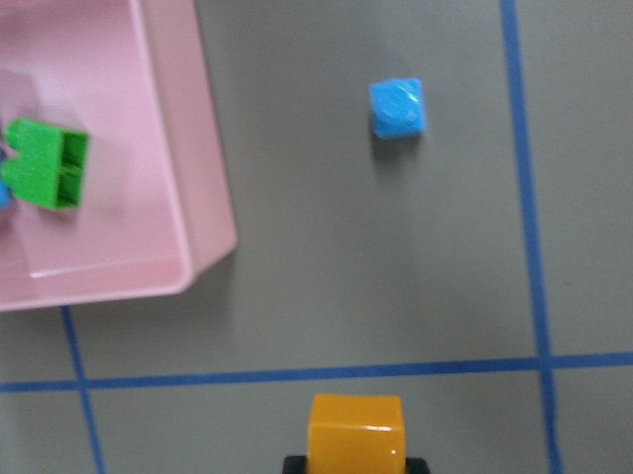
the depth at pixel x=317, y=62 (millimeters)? 334
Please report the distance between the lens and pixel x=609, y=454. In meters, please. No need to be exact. 0.33
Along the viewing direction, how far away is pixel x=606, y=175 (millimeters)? 305
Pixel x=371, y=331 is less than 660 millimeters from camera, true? Yes.
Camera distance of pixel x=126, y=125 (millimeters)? 369
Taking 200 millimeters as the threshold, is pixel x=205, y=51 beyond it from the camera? Yes.
